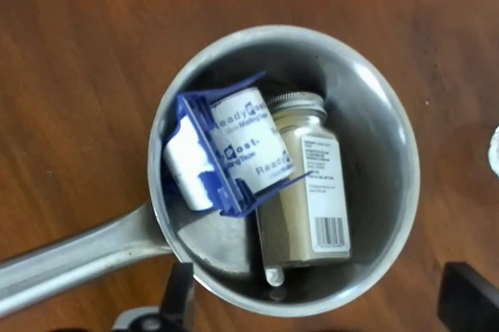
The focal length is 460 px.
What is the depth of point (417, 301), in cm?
35.1
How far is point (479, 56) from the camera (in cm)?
38.1
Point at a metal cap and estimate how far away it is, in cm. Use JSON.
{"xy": [298, 102], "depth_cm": 27.7}
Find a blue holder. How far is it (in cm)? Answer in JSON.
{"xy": [225, 189], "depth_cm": 22.3}
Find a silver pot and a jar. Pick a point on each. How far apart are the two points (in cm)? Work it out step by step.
Silver pot: pixel (382, 162), depth: about 27.5 cm
Jar: pixel (314, 187), depth: about 27.0 cm
Gap in the image plane: about 4.5 cm
Depth gap = 27.5 - 27.0 = 0.5 cm
Straight-line distance = sqrt(gap in the image plane^2 + depth gap^2) = sqrt(4.5^2 + 0.5^2) = 4.5 cm
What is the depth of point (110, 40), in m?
0.296
